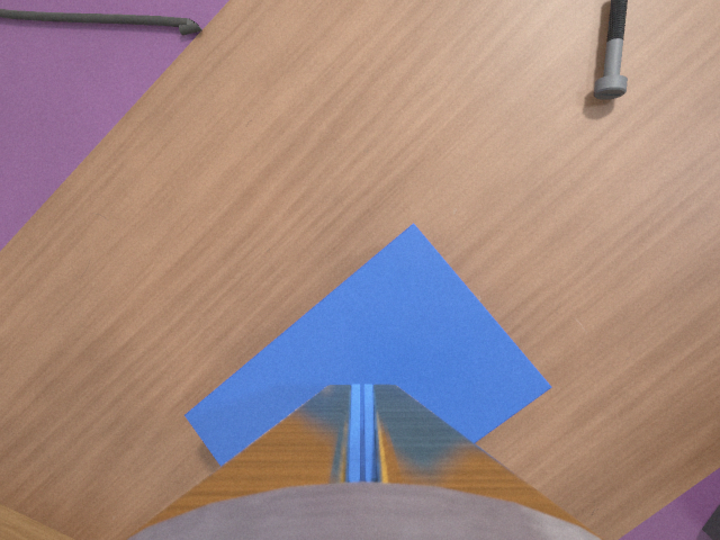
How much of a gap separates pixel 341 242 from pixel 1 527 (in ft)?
0.63

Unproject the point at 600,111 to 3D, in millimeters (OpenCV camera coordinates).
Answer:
(84, -55, 143)

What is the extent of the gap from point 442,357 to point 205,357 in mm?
102

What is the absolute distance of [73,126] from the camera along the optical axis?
0.18 meters

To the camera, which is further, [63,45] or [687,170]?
[63,45]

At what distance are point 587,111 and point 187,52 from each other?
0.16 metres

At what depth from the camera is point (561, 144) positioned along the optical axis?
0.14 metres

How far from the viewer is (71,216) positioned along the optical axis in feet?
0.59

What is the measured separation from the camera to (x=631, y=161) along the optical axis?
0.14 m

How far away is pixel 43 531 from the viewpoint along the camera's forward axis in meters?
0.18

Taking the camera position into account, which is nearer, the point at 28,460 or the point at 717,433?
the point at 717,433

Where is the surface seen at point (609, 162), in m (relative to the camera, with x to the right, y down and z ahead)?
(0.087, -0.037, 0.142)

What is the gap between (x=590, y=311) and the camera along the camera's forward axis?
5.66 inches

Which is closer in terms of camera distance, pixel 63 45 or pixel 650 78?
pixel 650 78

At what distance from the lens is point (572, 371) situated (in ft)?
0.47

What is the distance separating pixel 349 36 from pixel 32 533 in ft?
0.81

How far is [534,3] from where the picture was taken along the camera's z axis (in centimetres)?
14.6
